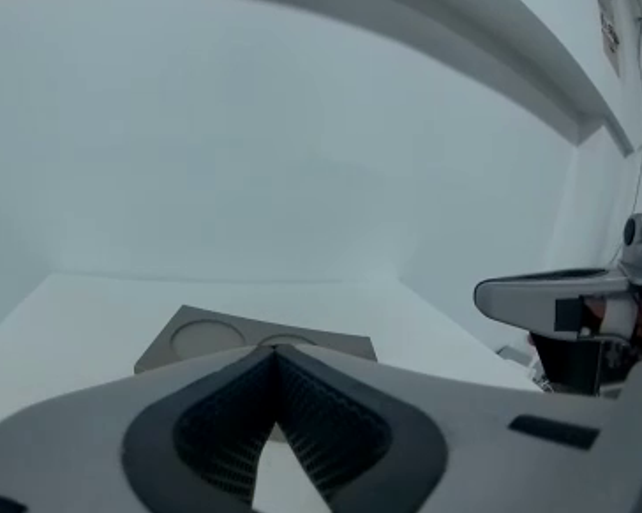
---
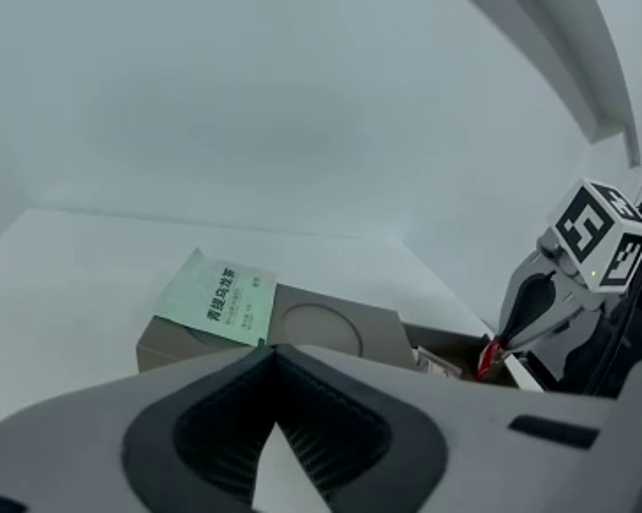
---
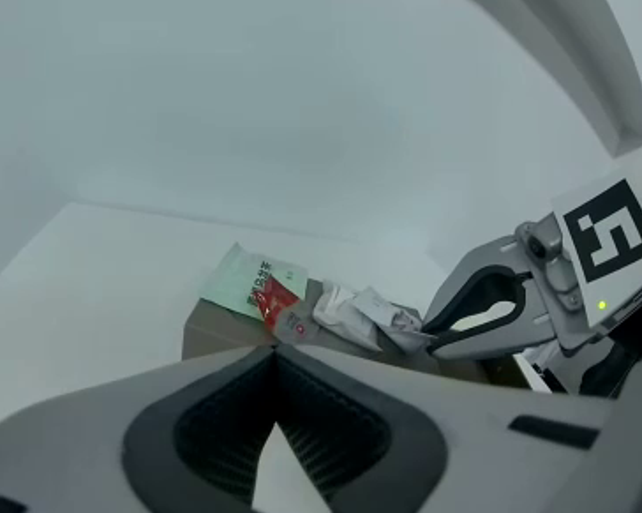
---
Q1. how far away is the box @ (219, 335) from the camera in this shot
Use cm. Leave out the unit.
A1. 20.4

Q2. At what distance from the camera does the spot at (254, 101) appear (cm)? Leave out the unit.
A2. 36.5

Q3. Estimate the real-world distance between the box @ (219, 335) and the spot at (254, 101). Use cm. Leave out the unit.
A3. 35.1

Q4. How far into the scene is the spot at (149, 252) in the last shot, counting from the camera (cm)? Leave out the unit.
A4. 33.4

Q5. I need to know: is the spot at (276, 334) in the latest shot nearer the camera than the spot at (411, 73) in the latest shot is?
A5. Yes.

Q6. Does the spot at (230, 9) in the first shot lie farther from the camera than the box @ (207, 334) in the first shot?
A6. Yes.

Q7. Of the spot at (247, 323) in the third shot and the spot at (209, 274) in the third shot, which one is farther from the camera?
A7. spot at (209, 274) in the third shot

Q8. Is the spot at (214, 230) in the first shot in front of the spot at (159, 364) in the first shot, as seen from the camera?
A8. No.

